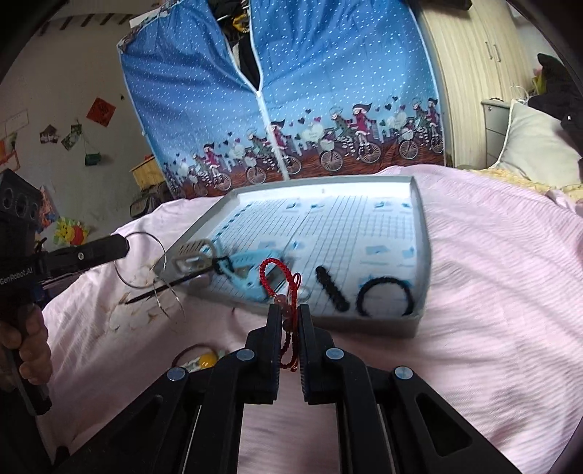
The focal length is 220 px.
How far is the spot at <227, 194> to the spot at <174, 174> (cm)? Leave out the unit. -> 94.5
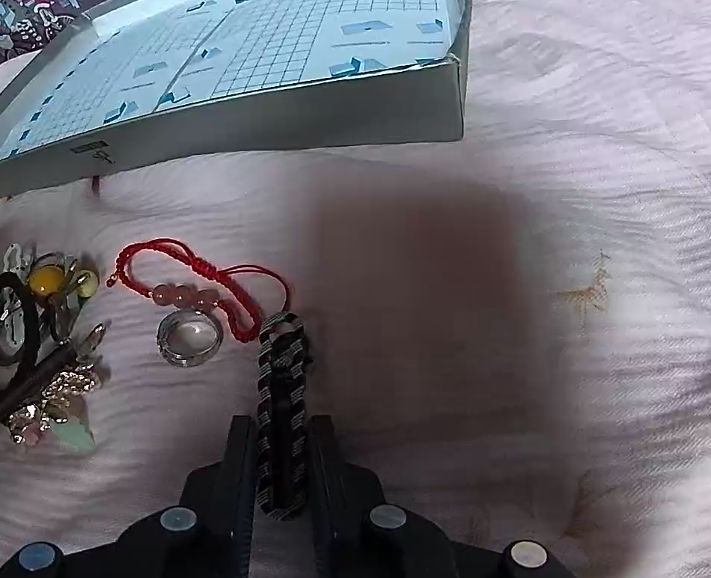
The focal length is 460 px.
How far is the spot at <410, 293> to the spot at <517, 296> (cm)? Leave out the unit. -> 3.1
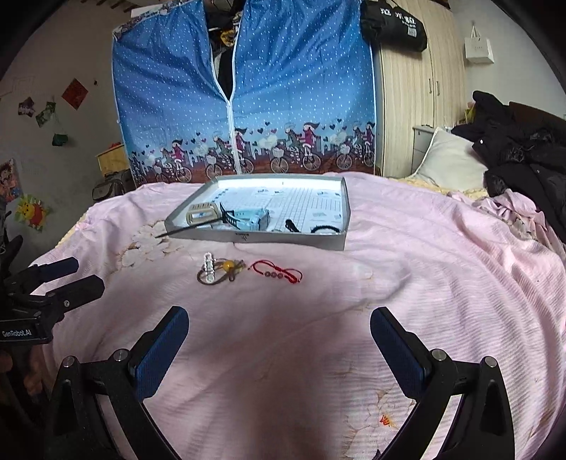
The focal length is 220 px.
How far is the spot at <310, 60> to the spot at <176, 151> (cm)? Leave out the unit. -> 88.3
